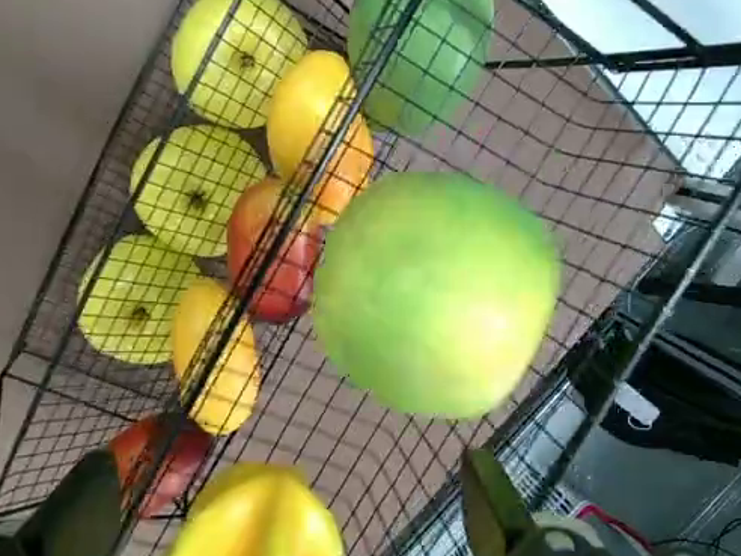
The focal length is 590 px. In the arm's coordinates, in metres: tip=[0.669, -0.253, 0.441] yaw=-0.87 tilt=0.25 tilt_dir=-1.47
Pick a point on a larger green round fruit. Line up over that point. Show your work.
Larger green round fruit: at (429, 288)
Going straight down, the gripper lands at: (243, 250)
Gap right in the image: about 0.053 m
Gap up in the image: about 0.027 m (as if seen from straight overhead; perspective puts the point's pixel below the landing spot)
Image right, in the arm's axes = (cos(yaw), sin(yaw)) = (cos(-0.87), sin(-0.87)) = (0.645, -0.764)
Image up, in the arm's axes = (-sin(yaw), cos(yaw)) = (0.764, 0.645)
Move = gap right * image right + gap up * image up = 0.053 * (0.645, -0.764) + 0.027 * (0.764, 0.645) = (0.055, -0.023) m
New position = tip + move = (0.669, -0.253) + (0.055, -0.023) = (0.724, -0.276) m
Length of the move = sqrt(0.055^2 + (-0.023)^2) = 0.060 m
Lined up to begin with (within 0.02 m)? 0.060 >= 0.02, so no
